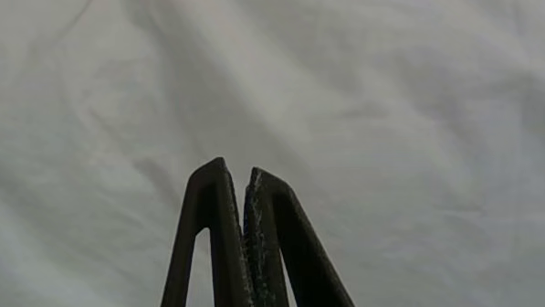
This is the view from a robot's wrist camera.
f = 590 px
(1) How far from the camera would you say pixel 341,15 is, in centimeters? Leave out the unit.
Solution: 32.6
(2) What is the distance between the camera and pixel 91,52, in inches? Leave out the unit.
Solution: 12.1
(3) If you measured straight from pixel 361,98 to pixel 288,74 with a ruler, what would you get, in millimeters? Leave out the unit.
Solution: 39
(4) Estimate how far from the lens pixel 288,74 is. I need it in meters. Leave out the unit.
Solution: 0.310
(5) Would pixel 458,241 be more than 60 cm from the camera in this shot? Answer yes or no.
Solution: No
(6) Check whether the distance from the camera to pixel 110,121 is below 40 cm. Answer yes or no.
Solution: Yes
